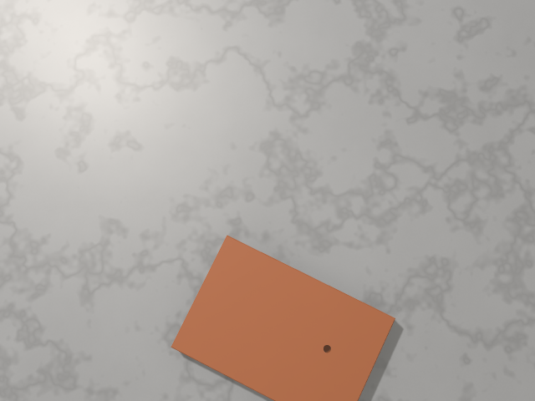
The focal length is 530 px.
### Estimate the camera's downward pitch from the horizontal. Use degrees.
82

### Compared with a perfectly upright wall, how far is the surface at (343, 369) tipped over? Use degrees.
90

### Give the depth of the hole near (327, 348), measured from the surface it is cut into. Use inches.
0.3

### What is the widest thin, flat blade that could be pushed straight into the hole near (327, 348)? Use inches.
0.2

